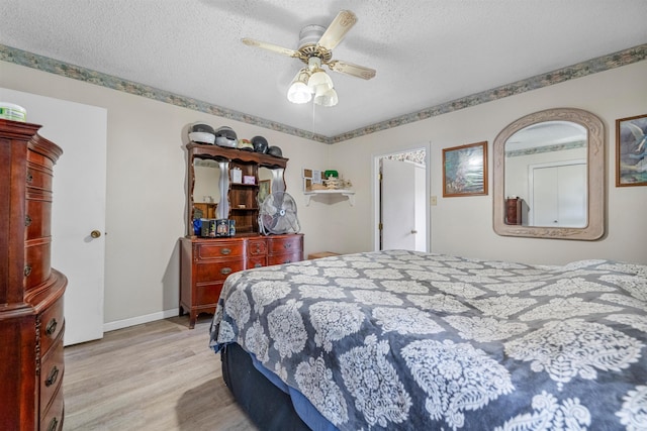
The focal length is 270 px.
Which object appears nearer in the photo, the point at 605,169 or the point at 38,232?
the point at 38,232

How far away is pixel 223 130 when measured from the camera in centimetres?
303

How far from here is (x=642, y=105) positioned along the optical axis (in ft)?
6.58

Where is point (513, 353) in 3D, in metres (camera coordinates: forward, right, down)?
(0.67, 0.47, 0.35)

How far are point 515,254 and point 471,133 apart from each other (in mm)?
1316

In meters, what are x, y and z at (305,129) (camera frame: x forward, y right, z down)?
(4.01, -0.27, -1.29)

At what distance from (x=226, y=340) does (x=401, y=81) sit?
2.59 m

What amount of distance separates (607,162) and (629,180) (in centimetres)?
20

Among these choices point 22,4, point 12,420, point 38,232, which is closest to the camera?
point 12,420

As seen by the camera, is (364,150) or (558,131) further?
(364,150)

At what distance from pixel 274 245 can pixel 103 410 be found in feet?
6.45

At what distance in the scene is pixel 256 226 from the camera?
351 centimetres

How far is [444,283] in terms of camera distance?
4.53ft

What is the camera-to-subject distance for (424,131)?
3.24 meters

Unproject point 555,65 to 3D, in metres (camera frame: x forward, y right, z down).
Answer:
(2.27, 1.97, -1.28)

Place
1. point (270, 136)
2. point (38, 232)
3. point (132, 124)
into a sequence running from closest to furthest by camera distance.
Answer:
point (38, 232) < point (132, 124) < point (270, 136)

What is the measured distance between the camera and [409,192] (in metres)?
4.04

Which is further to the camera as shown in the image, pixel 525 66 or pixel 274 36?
pixel 525 66

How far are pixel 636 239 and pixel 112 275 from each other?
4.43 meters

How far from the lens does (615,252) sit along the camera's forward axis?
2.12 metres

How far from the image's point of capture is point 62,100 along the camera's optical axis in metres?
2.14

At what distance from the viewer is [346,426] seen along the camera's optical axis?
85cm

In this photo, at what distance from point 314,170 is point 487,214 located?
2.43 metres
